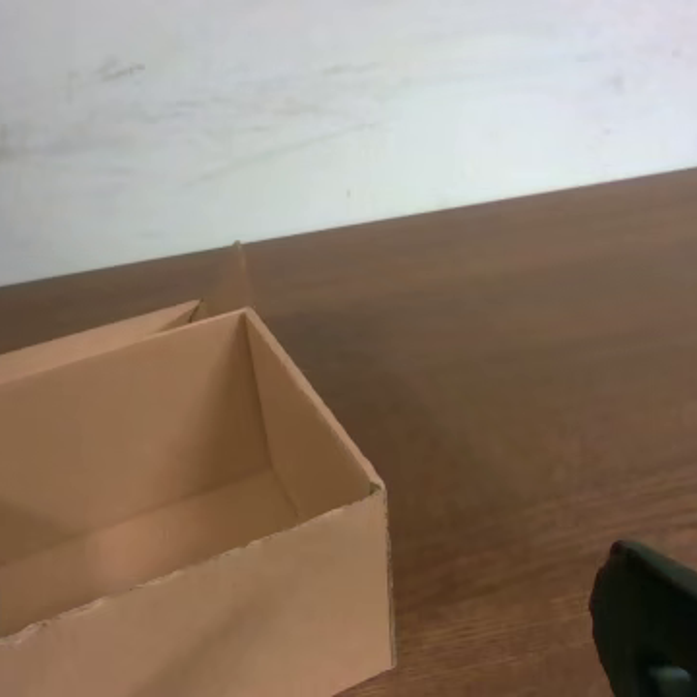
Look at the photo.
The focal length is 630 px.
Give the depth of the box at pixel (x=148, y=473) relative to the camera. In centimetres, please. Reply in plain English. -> 31.8 centimetres.
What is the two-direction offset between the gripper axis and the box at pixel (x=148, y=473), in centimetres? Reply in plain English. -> The gripper should go 7.8 centimetres left and 12.4 centimetres down.
